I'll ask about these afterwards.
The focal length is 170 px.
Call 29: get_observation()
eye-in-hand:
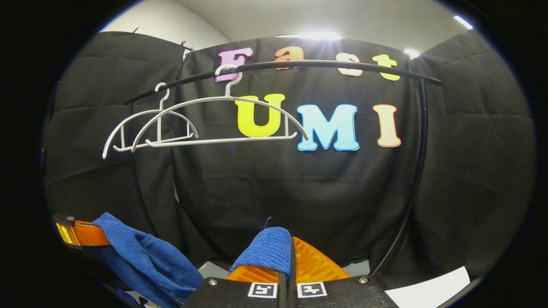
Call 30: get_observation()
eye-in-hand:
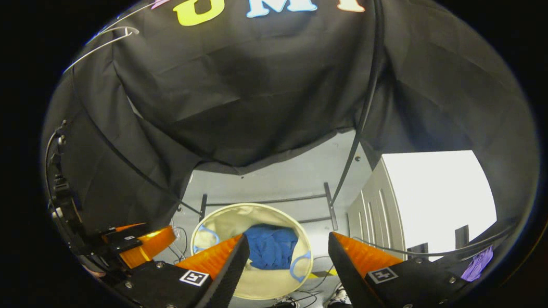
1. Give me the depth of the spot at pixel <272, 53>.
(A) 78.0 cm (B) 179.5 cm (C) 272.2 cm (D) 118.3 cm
A
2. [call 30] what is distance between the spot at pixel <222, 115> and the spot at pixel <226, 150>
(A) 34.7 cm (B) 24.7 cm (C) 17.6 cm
A
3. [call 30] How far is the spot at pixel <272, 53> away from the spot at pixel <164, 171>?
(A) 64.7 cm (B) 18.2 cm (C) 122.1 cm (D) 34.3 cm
C
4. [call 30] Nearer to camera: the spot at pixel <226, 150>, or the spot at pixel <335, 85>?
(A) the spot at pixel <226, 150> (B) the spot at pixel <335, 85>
B
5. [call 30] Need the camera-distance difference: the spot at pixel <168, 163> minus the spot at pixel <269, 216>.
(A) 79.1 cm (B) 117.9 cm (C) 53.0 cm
C
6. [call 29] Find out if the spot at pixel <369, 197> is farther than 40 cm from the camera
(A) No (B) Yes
B
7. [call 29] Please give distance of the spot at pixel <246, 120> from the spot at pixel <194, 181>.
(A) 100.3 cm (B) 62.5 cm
B
